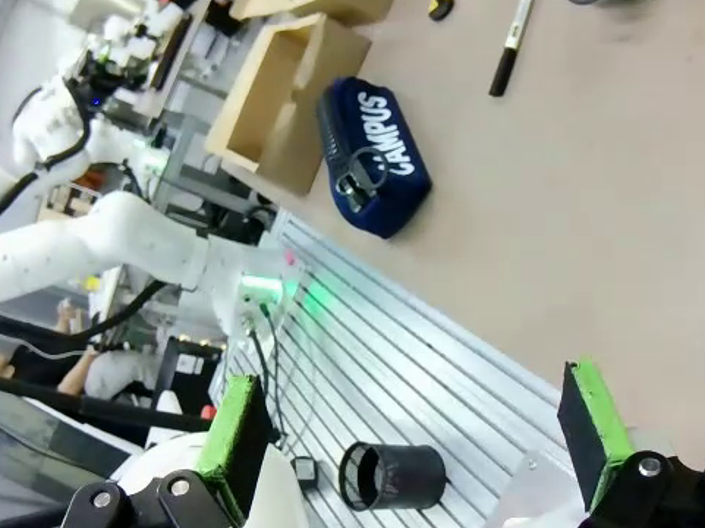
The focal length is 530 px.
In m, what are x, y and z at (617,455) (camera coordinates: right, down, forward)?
(0.054, 0.040, 0.096)

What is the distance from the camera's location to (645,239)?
383 millimetres

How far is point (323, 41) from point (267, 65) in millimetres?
195

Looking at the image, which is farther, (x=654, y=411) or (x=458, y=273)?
(x=458, y=273)

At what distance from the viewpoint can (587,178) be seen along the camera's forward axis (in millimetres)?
455

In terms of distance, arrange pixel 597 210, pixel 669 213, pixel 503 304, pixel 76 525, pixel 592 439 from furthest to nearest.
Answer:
pixel 503 304 > pixel 597 210 > pixel 669 213 > pixel 592 439 > pixel 76 525

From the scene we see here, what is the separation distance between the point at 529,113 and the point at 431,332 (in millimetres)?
297

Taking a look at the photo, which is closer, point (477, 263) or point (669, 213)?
point (669, 213)

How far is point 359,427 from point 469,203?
0.36m

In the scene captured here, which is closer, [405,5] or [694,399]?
[694,399]

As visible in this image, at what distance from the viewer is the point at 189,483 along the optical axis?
0.323 ft

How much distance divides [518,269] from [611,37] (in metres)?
0.26

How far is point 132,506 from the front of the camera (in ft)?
0.31

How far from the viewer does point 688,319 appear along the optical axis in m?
0.33

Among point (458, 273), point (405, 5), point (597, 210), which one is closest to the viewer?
point (597, 210)

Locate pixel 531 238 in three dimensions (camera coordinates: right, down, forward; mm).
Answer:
(172, -24, 494)

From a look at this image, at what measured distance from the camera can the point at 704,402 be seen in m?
0.30

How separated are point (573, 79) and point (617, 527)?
525 mm

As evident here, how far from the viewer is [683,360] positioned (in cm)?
32.5

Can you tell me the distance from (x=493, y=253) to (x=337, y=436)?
39.8cm

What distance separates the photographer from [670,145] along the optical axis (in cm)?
38.3

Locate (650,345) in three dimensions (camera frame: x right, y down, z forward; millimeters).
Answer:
(221, 63, 352)

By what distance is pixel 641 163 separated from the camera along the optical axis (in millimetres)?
406
